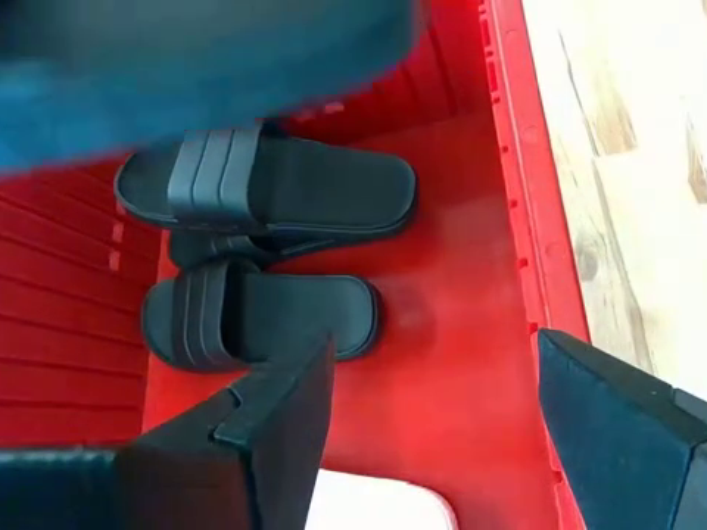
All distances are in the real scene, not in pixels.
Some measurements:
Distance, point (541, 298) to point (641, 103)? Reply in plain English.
Measured in 3D, the distance from point (541, 298) to point (641, 103) is 327 millimeters.
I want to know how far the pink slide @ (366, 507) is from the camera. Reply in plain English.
The pink slide @ (366, 507) lies at roughly 388 millimeters from the camera.
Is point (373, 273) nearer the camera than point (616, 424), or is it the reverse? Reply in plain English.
Of the two, point (373, 273) and point (616, 424), the one nearest the camera is point (616, 424).
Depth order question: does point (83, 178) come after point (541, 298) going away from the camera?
Yes
